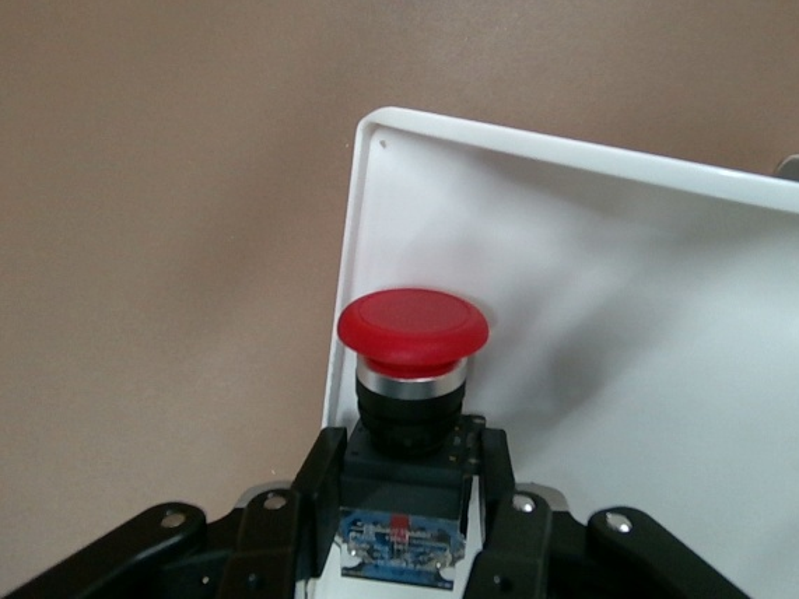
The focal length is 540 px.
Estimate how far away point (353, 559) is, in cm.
14.6
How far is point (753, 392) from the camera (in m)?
0.15
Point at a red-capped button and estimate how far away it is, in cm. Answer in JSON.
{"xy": [412, 333], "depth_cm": 12.9}
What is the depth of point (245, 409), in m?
0.34
